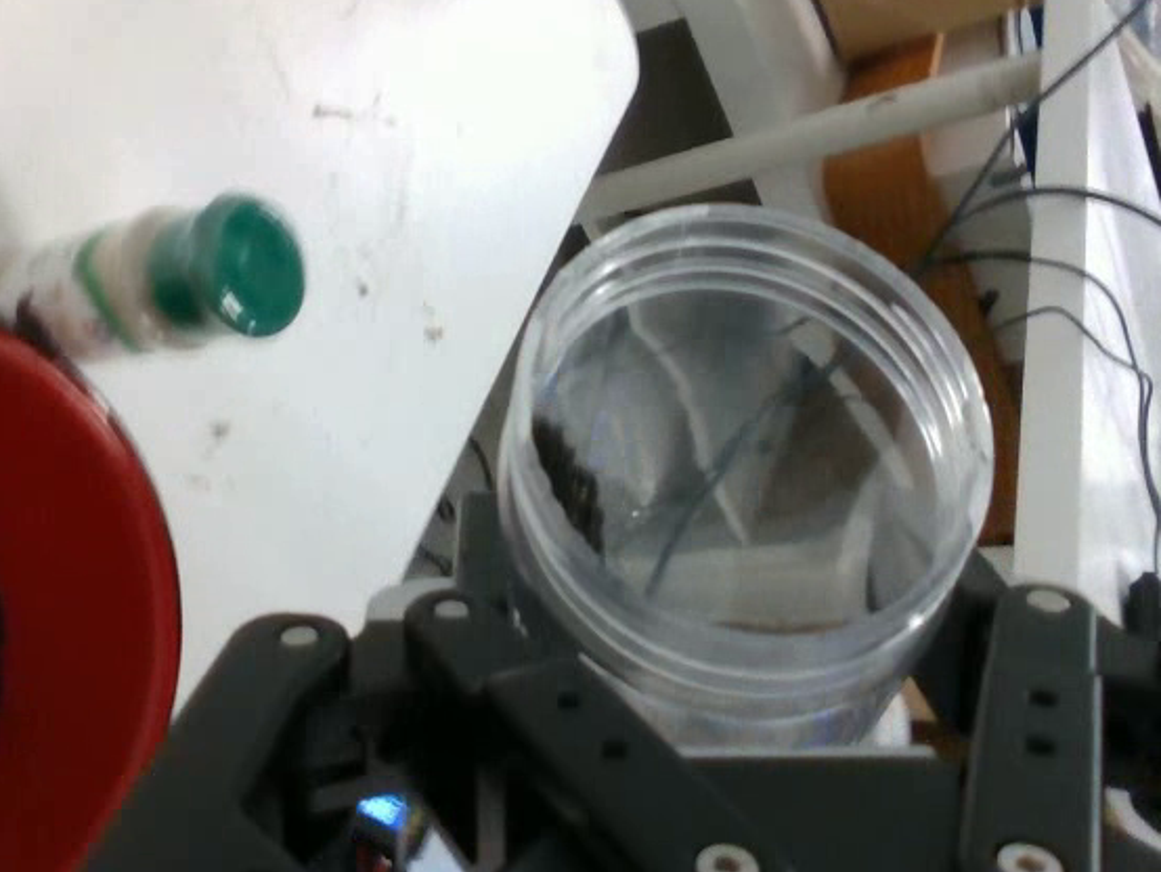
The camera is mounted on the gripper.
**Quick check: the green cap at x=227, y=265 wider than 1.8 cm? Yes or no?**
yes

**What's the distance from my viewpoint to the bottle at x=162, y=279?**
It's roughly 31.6 cm from the lens.

